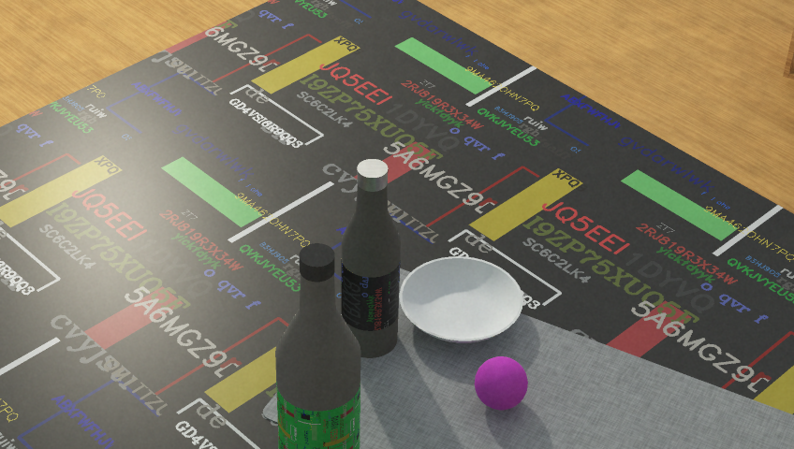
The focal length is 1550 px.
1. Find the depth of the ball at [501, 383].
5.1 feet
2. Find the depth of the bottle at [371, 265].
5.1 feet
3. Find the depth of point [117, 321].
5.5 feet
